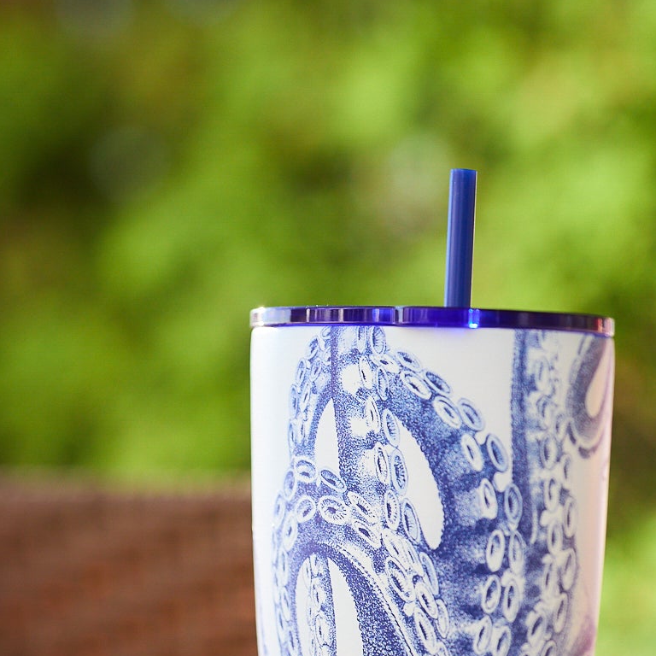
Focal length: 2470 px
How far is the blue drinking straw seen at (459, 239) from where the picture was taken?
68.9 centimetres
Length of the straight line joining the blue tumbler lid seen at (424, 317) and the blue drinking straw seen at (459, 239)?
4.8 centimetres
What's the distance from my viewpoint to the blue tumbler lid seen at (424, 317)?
65.1 centimetres
